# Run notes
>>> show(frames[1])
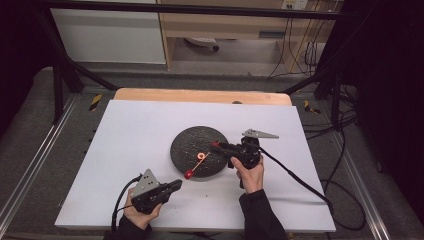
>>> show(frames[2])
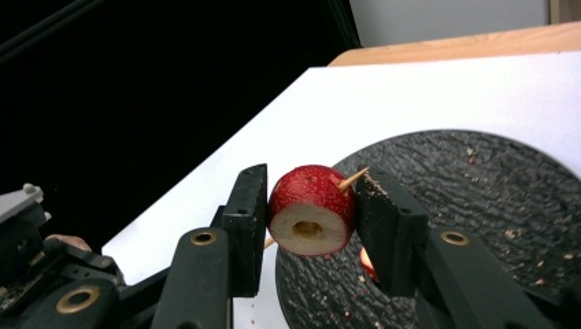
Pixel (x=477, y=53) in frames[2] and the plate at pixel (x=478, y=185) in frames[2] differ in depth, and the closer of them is the plate at pixel (x=478, y=185) in frames[2].
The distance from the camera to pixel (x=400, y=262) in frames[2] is 76mm.
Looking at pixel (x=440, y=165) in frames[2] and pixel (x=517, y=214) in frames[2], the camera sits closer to pixel (x=517, y=214) in frames[2].
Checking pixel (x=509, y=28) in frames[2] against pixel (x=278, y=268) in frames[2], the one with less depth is pixel (x=278, y=268) in frames[2].
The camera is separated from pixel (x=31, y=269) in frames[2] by 227mm.
